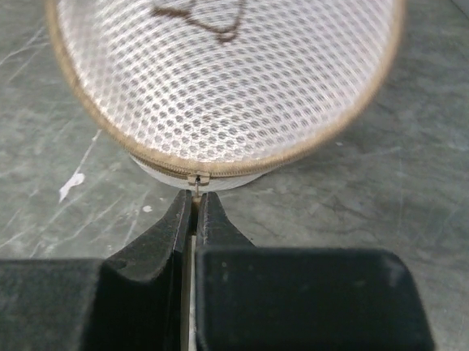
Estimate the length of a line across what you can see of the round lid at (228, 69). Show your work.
True span ≈ 13.6 cm
Edges: (62, 69), (388, 69)
Span in pixels = 388 − 62 = 326 px
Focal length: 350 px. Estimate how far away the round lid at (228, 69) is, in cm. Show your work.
Depth = focal length × true span / span in pixels = 350 × 13.6 / 326 = 14.6 cm
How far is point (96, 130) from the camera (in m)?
0.346
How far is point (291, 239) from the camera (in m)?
0.274
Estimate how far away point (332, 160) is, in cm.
28.5
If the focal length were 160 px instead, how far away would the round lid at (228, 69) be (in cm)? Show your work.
Depth = focal length × true span / span in pixels = 160 × 13.6 / 326 = 6.7 cm
